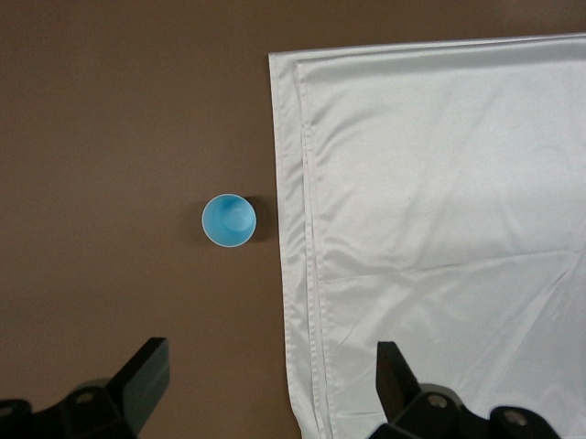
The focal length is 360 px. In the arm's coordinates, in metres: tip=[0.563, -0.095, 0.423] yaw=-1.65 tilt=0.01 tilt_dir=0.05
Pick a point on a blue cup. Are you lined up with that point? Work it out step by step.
Blue cup: pixel (229, 217)
Where the gripper would land: (290, 241)
Gap right in the image ≈ -0.101 m
Gap up in the image ≈ 0.043 m
Image right, in the arm's axes = (cos(yaw), sin(yaw)) = (cos(-1.65), sin(-1.65)) = (-0.079, -0.997)
Image up, in the arm's axes = (-sin(yaw), cos(yaw)) = (0.997, -0.079)
Move = gap right · image right + gap up · image up = -0.101 · (-0.079, -0.997) + 0.043 · (0.997, -0.079) = (0.051, 0.097) m
Goal = tip + move = (0.563, -0.095) + (0.051, 0.097) = (0.614, 0.002) m
Distance to move = √(0.051² + 0.097²) = 0.110 m
Lined up (within 0.02 m)? 0.110 ≥ 0.02, so no
